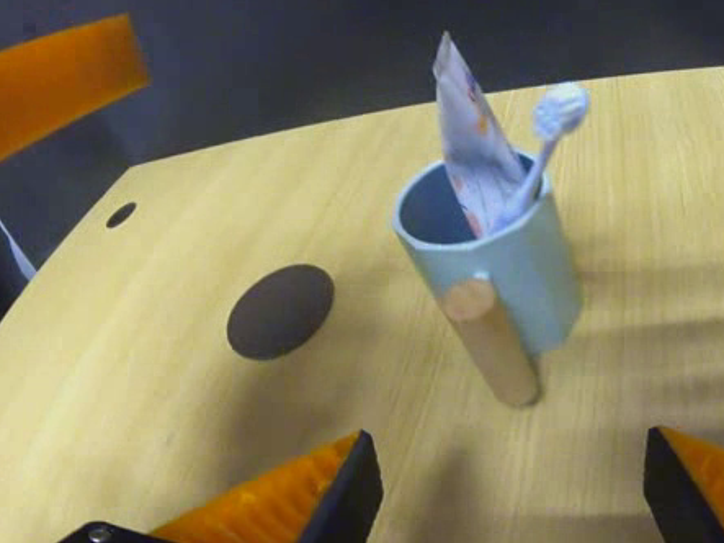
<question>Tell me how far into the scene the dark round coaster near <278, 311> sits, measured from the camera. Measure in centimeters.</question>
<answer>39.8 cm</answer>
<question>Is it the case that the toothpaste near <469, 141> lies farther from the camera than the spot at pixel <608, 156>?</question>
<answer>nope</answer>
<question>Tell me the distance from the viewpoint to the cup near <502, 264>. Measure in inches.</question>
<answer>8.6 in</answer>
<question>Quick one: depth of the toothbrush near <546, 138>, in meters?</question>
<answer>0.161 m</answer>
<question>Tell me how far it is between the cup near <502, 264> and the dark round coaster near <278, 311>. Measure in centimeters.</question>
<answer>22.2 cm</answer>
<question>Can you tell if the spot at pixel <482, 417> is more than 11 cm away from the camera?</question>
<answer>yep</answer>
